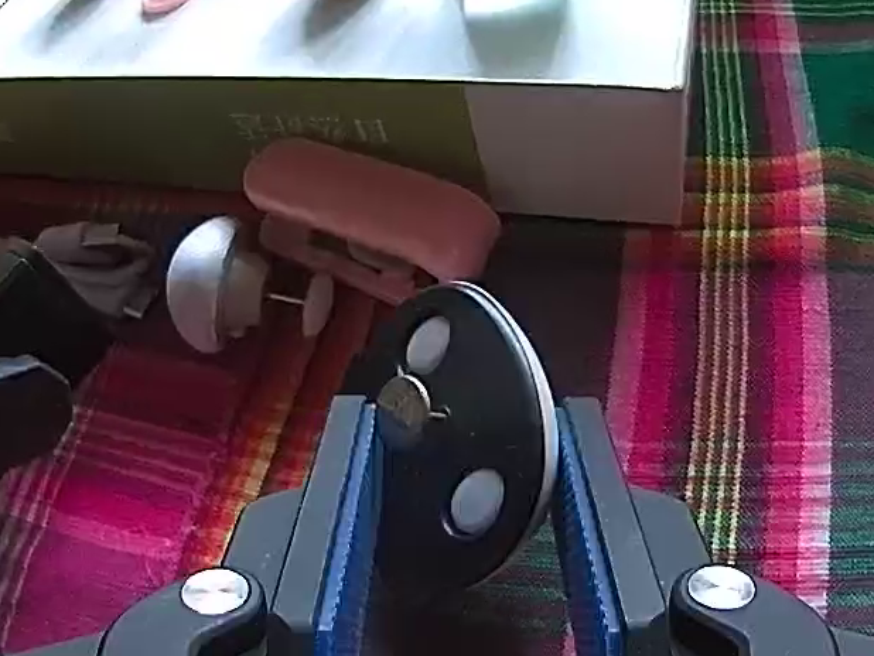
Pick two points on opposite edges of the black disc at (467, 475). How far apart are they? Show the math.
Real size ~ 4.4 cm
Edges: (464, 283), (469, 587)
Apparent size = sqrt((469 - 464)**2 + (587 - 283)**2) = 304 px
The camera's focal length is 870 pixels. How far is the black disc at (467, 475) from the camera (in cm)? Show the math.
Depth = focal length * real size / apparent size = 870 * 4.4 / 304 = 12.6 cm
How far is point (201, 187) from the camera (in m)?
0.19
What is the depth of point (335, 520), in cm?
9.2
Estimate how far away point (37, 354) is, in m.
0.15
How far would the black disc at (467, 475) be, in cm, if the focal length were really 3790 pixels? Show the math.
Depth = focal length * real size / apparent size = 3790 * 4.4 / 304 = 54.9 cm
